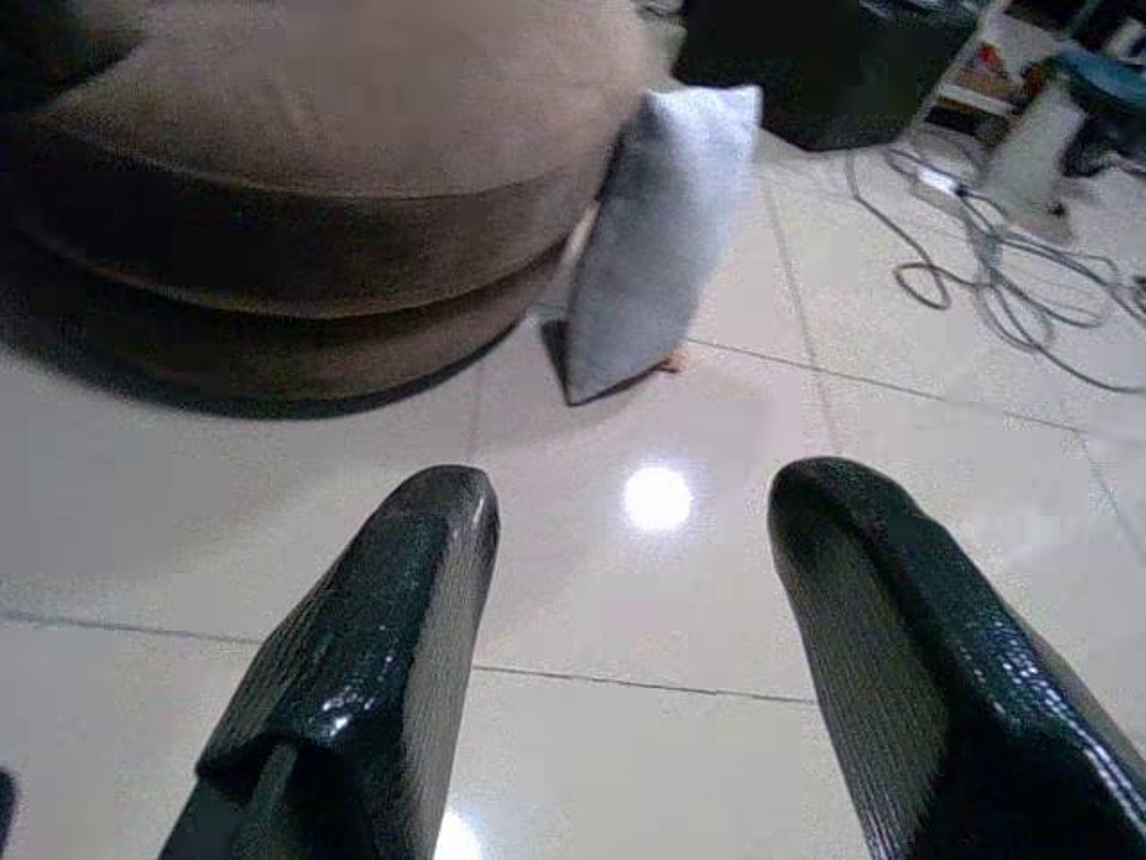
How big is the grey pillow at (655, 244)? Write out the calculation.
True size ≈ 39.7 cm
Edge pixels: (609, 389), (707, 88)
Size in the image = √((707 - 609)² + (389 - 88)²) = 317 px
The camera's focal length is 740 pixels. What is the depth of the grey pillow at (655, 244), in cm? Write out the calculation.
Depth = focal length × true size / size in the image = 740 × 39.7 / 317 = 92.7 cm
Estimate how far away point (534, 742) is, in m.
0.75
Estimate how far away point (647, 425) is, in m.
1.04
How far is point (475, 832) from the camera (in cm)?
68.7
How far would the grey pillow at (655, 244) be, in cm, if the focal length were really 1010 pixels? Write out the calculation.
Depth = focal length × true size / size in the image = 1010 × 39.7 / 317 = 126.5 cm
